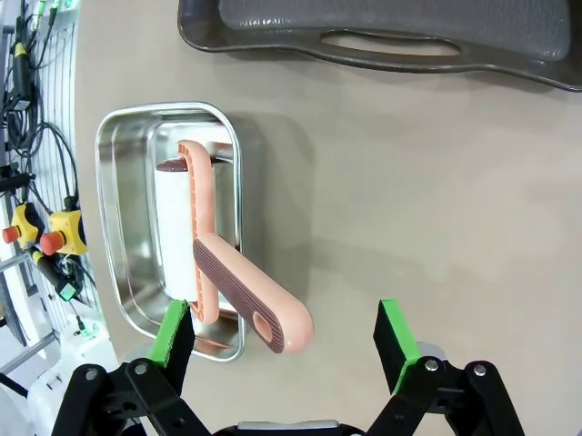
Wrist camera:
Camera distance of point [131, 137], in inches? Just the number.
9.4
how far behind point [561, 219], depth-wise, is point [121, 190], in inches? Just the number.
2.9
what is distance of point [490, 148] to the camera
Use inches. Just the number.
7.0
